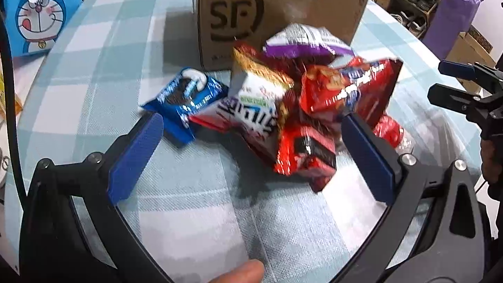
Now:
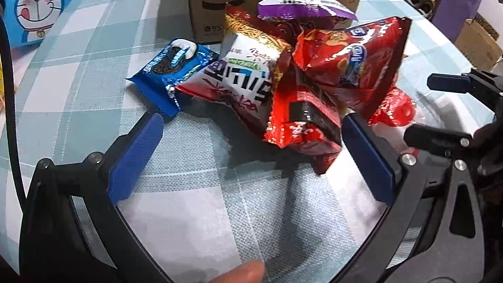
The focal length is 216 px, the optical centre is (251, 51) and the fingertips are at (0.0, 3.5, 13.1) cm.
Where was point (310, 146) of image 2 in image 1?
[310, 171]
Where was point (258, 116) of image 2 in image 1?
[266, 146]
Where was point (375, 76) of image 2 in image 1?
[368, 109]
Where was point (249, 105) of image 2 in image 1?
[258, 136]
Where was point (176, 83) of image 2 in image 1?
[190, 114]
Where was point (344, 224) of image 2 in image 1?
[338, 233]
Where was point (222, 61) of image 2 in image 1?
[234, 99]
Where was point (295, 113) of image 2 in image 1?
[299, 146]
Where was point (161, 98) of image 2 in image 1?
[175, 126]
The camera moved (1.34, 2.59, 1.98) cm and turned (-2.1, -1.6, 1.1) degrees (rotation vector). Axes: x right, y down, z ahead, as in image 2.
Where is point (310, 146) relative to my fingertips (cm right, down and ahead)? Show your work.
Match in image 1: (310, 171)
Lens distortion: too large to triangulate
Depth by eye ≈ 12.7 cm
Right of the camera ≈ 3.8 cm
Down from the camera ≈ 6.2 cm
From the fingertips = (right, down, depth) − fingertips = (3.8, 6.2, 12.7) − (0.0, 3.5, 13.1) = (3.8, 2.7, -0.4) cm
Between the fingers? no
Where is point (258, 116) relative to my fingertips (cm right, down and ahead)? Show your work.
Match in image 1: (266, 146)
Lens distortion: too large to triangulate
Depth by eye ≈ 15.4 cm
Right of the camera ≈ 0.5 cm
Down from the camera ≈ 4.8 cm
From the fingertips = (right, down, depth) − fingertips = (0.5, 4.8, 15.4) − (0.0, 3.5, 13.1) = (0.5, 1.3, 2.3) cm
Between the fingers? no
